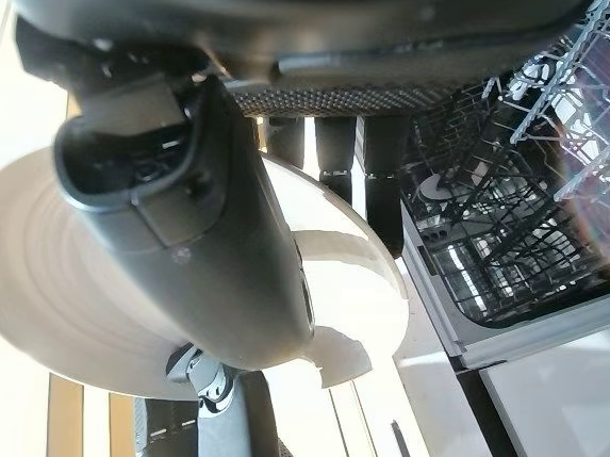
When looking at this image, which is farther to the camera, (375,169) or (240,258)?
(375,169)

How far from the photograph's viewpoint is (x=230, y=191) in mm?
60

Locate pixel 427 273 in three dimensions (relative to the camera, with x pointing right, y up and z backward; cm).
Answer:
(13.1, -4.8, -34.1)

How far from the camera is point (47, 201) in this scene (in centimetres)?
12.7

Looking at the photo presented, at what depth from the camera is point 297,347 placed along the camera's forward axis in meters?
0.100

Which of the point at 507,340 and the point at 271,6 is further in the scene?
the point at 507,340

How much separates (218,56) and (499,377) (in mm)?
326

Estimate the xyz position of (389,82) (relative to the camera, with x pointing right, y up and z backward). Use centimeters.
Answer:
(1.5, 2.5, -5.7)

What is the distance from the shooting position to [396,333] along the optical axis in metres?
0.141

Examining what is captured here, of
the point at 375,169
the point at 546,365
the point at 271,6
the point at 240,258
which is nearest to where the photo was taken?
the point at 271,6

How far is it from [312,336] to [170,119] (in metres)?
0.084

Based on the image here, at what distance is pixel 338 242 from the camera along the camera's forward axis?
0.135m

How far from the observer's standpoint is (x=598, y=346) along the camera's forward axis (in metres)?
0.287

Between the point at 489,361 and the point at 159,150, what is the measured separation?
32.4 centimetres

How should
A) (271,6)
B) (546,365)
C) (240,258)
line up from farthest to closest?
(546,365) → (240,258) → (271,6)

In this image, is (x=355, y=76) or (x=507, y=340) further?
(x=507, y=340)

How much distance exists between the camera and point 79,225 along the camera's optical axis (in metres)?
0.140

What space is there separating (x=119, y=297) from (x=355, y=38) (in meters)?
0.170

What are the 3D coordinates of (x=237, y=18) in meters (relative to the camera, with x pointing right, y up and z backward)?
(-0.009, 0.028, -0.045)

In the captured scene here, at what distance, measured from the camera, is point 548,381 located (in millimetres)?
270

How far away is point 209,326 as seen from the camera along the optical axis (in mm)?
77

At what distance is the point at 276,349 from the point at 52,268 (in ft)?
0.386

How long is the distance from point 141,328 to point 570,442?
0.329m
